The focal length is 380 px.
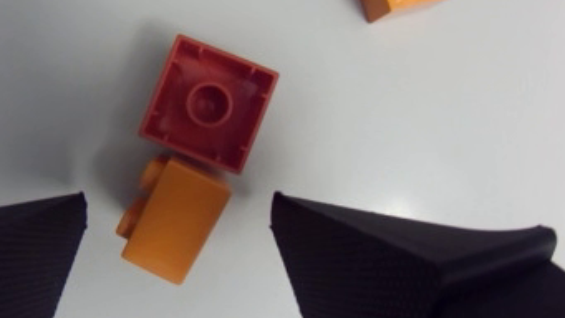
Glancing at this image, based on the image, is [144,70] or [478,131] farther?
[478,131]

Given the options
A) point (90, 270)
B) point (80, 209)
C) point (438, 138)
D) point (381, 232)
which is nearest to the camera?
point (381, 232)

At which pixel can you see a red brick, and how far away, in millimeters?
(211, 101), 109 millimeters

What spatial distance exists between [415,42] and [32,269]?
0.484ft

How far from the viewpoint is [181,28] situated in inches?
4.72

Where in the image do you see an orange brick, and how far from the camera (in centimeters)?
(176, 219), 9.7 centimeters

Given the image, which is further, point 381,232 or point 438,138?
point 438,138

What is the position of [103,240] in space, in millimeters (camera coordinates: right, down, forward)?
(-62, 31, 123)

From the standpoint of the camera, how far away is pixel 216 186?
98 mm

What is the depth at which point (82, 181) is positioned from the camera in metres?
0.12

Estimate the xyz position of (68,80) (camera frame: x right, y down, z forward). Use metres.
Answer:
(-0.074, -0.027, 0.114)

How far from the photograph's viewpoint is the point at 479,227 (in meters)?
0.16

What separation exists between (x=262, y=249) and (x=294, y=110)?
51mm

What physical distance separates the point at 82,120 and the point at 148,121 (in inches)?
1.41

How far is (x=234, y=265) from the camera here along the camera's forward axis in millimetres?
134

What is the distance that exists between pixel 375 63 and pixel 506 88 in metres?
0.07

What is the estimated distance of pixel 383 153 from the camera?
141 millimetres

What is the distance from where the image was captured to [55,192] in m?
0.12

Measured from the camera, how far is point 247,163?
0.13 meters
